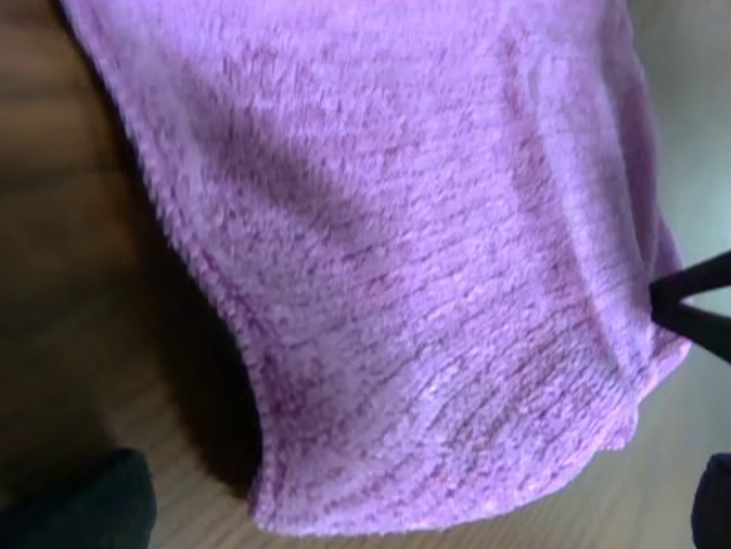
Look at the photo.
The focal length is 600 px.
Query: To get my fingers lined up with the cloth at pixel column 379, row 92, which way and how far do I move sideways?
Result: 0.9 cm left.
Query: How much reach is still needed along the approach axis to get level with the cloth?
Result: About 8.9 cm.
Query: For the cloth, give the up-or-down offset from the gripper's boresight in the wrist image.
Result: 4.5 cm up.
